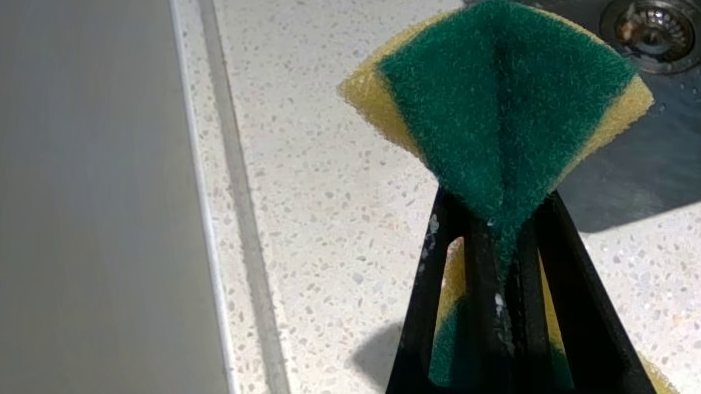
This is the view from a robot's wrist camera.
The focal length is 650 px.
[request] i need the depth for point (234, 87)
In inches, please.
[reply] Somewhere near 16.0 inches.
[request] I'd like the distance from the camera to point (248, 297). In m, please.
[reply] Estimated at 0.297 metres.
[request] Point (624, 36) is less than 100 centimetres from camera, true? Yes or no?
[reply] yes
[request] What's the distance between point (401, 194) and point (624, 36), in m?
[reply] Roughly 0.441 metres.
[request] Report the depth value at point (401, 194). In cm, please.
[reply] The depth is 35.3 centimetres.
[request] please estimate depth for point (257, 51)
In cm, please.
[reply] I'd estimate 42.0 centimetres.
